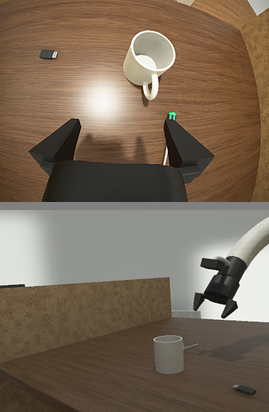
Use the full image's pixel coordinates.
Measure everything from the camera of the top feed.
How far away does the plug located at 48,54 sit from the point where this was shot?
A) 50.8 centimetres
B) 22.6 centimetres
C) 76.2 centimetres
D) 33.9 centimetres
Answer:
B)
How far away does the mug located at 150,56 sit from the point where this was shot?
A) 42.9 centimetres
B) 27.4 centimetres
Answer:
B)
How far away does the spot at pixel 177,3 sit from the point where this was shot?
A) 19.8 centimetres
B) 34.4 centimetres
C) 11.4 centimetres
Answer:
B)
